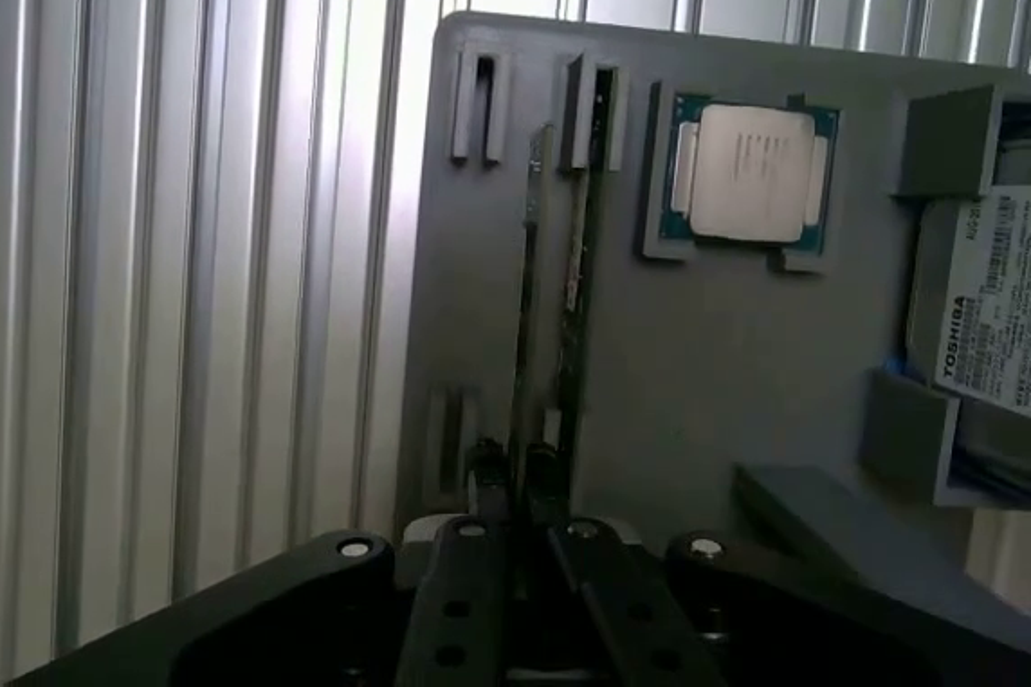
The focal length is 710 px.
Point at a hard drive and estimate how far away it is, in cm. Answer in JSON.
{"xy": [986, 298], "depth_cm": 20.0}
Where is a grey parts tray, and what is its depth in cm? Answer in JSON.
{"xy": [725, 365], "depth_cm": 23.8}
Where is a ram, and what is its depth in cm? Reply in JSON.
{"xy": [572, 274], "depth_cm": 22.9}
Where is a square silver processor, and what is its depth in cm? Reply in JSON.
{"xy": [752, 174], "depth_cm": 22.1}
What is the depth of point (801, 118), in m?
0.221
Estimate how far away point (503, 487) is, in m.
0.132
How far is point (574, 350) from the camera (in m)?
0.226
